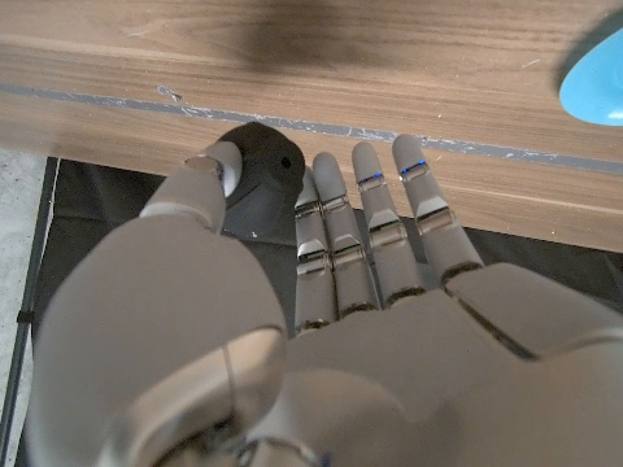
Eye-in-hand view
Query: Find the real distance, not the image one, between pixel (270,273) and pixel (364,121). (Unit: mm)
Result: 361
Query: I'd like to know the distance between pixel (584,99) and pixel (567,153). (Unit: mm)
Result: 90
Query: Which of these is closer to the viewer: pixel (519,203) or pixel (510,42)?
Result: pixel (510,42)
